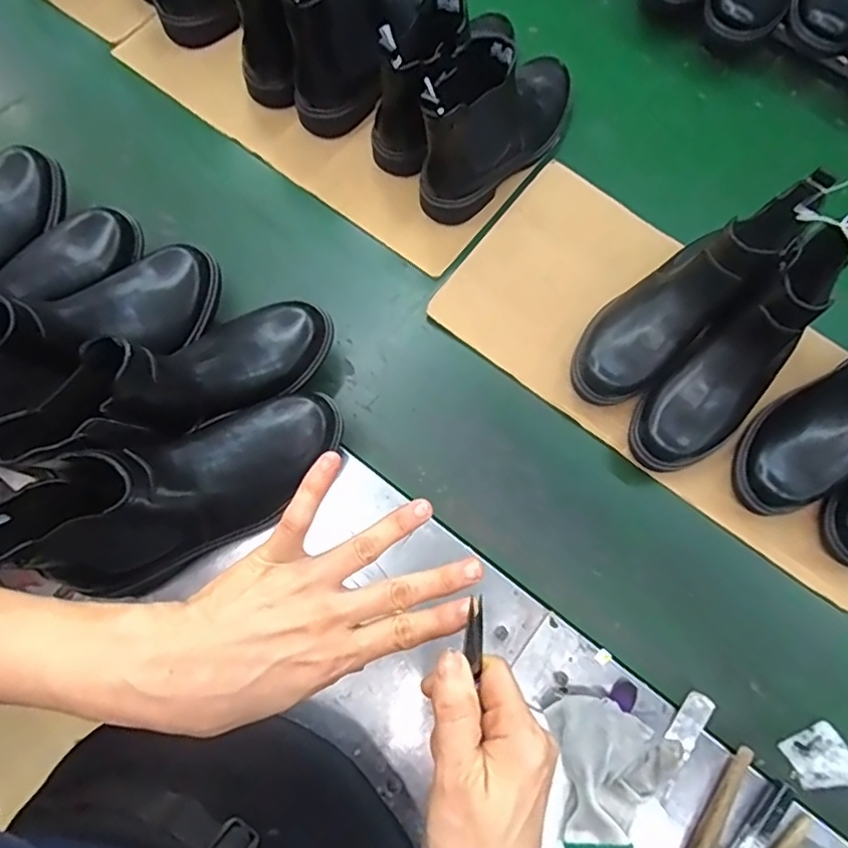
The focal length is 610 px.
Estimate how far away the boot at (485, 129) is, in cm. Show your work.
Opposite edges: (472, 35), (472, 217)
Real size: about 19.9 cm
Size in the image = 217 - 35 = 182 px
Distance from the camera = focal length * real size / size in the image = 610 * 19.9 / 182 = 66.7 cm
